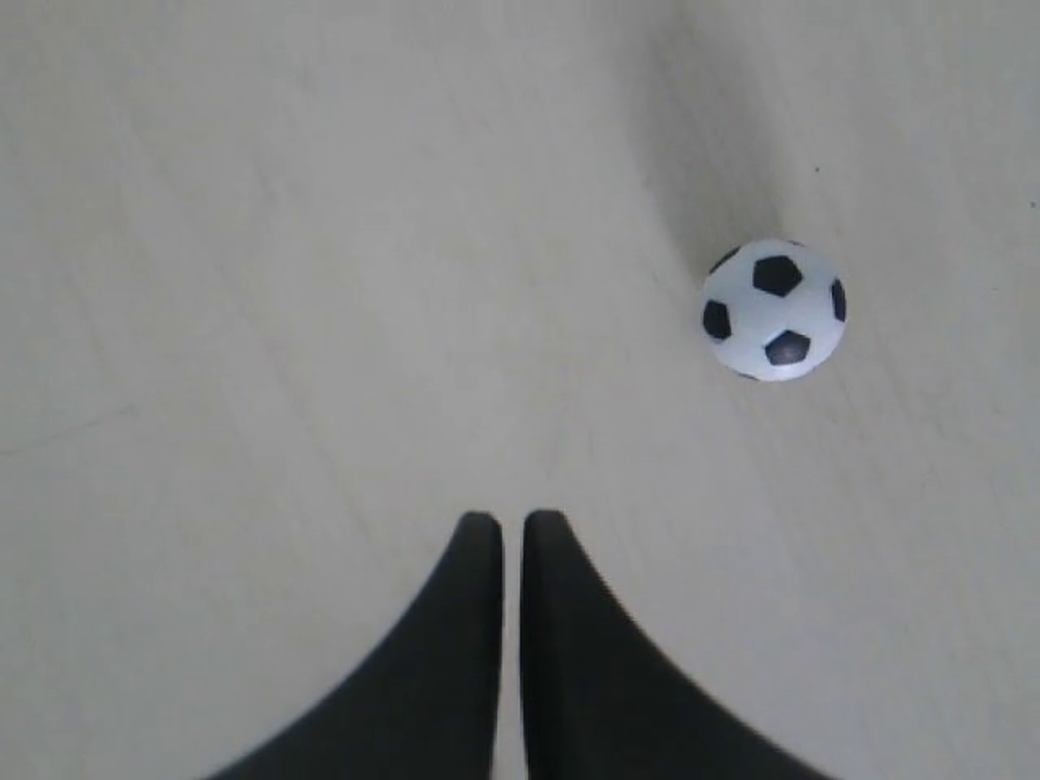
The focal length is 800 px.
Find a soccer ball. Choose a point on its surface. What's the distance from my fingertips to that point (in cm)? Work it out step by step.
Where the fingertips would meet: pixel (513, 568), depth ≈ 12.0 cm
Soccer ball: pixel (774, 296), depth ≈ 18.5 cm
Forward = object depth - fingertip depth = 18.5 - 12.0 = 6.5 cm
Right of the fingertips ≈ 6.0 cm
Down from the fingertips ≈ -4.6 cm
Total distance = sqrt(forward^2 + right^2 + down^2) = sqrt(6.5^2 + 6.0^2 + (-4.6)^2) = 10.0 cm
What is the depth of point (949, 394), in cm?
21.4
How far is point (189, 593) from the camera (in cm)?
24.9
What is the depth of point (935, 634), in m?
0.222
